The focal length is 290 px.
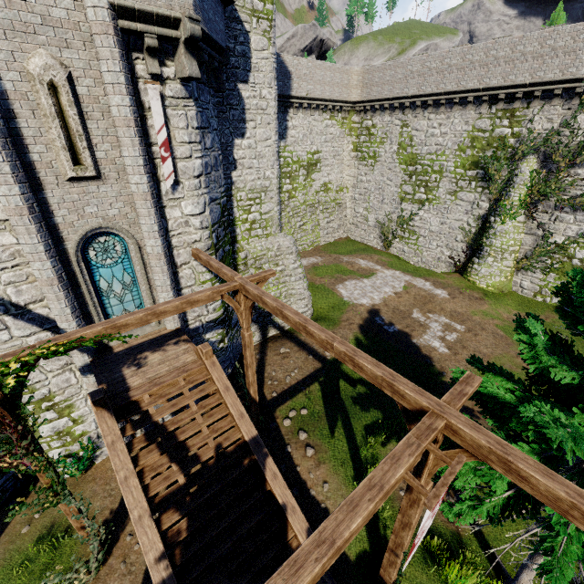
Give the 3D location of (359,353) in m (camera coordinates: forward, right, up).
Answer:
(5.70, 1.33, -1.20)

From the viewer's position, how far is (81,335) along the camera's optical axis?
6328mm

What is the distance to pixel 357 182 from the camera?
30828 millimetres

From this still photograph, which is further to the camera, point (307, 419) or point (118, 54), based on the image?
point (307, 419)

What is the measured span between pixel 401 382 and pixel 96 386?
1006cm

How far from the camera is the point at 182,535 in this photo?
6.76m

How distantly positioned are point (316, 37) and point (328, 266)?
56903mm

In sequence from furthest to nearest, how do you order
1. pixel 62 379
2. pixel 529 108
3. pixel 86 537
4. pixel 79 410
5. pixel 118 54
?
pixel 529 108
pixel 79 410
pixel 62 379
pixel 86 537
pixel 118 54

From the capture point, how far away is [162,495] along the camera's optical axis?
714cm

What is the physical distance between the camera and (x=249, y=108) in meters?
13.9

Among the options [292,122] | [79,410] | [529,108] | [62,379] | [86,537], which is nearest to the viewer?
[86,537]

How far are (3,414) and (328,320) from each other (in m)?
16.0

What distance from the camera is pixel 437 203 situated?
25141mm

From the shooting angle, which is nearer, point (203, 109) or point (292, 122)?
point (203, 109)

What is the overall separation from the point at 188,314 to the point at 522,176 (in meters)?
23.1

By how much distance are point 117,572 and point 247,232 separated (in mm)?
14272

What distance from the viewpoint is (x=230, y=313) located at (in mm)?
14453

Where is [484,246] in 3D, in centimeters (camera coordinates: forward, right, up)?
(2255, 1483, 349)

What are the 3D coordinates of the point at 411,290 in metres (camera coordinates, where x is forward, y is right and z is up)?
(22.88, 9.33, 0.11)

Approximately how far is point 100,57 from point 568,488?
12110 mm

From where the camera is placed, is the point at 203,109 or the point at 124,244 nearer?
the point at 124,244

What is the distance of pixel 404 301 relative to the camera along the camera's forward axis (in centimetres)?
2180

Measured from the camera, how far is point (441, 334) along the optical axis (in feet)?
61.1
